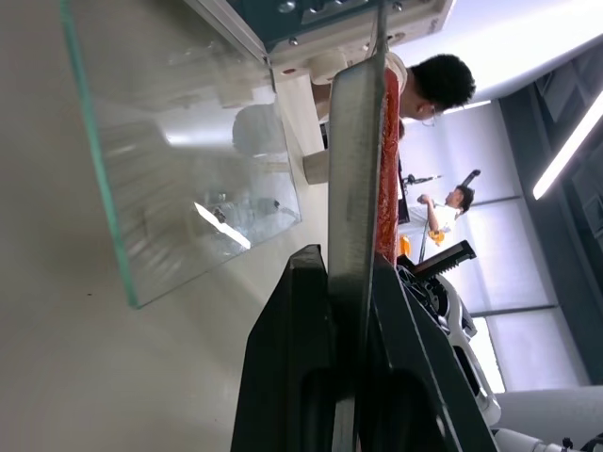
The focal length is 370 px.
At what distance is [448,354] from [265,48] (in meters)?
0.31

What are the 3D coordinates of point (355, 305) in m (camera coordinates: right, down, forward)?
(0.009, 0.013, 0.063)

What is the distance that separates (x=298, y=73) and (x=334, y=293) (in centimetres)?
34.0

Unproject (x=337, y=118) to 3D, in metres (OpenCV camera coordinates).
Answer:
(0.006, -0.018, 0.061)

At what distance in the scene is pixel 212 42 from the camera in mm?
235

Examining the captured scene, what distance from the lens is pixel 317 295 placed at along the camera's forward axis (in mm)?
68

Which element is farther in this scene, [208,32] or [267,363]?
[208,32]

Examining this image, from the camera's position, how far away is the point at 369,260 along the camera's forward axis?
61mm

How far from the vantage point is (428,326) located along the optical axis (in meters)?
0.06

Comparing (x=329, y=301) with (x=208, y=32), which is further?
(x=208, y=32)

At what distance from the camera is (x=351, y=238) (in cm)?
6.1

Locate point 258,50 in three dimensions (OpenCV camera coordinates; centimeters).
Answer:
(-3.4, -14.3, 29.8)

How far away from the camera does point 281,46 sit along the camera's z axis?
31.5 cm

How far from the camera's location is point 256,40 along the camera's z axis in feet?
0.94

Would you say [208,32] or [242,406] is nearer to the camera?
[242,406]

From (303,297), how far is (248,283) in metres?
0.16

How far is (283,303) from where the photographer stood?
0.07 m

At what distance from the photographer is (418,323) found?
64mm

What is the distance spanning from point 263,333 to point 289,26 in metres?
0.29

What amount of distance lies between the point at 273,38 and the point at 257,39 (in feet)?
0.07
